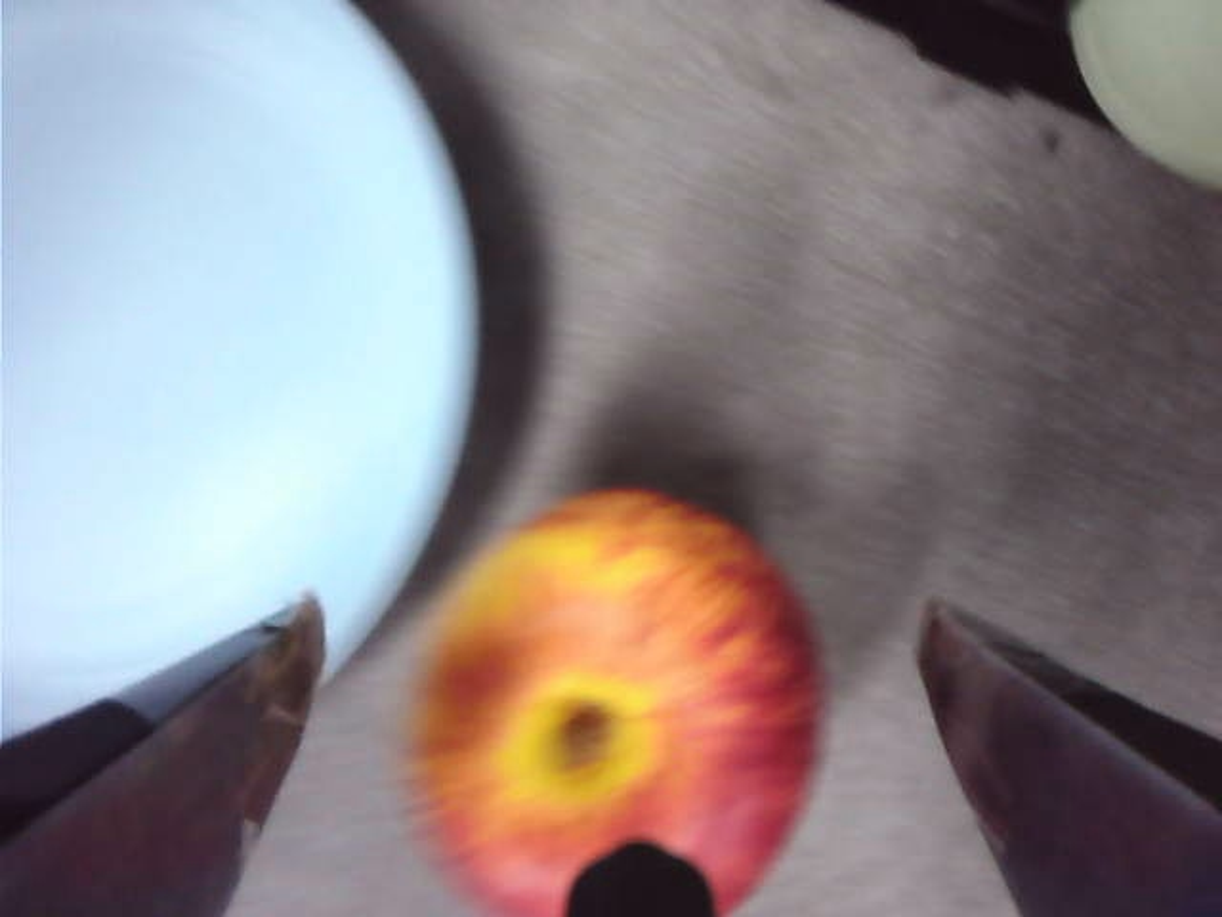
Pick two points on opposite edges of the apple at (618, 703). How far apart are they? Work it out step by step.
True size ≈ 6.3 cm
Endpoints: (417, 703), (820, 703)
Size in pixels = 820 - 417 = 403 px
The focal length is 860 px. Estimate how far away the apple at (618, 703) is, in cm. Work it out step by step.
Depth = focal length · true size / size in pixels = 860 · 6.3 / 403 = 13.4 cm
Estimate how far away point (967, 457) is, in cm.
18.8
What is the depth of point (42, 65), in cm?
20.4
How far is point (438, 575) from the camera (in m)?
0.198
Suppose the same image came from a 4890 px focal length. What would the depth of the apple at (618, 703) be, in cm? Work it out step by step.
Depth = focal length · true size / size in pixels = 4890 · 6.3 / 403 = 76.4 cm
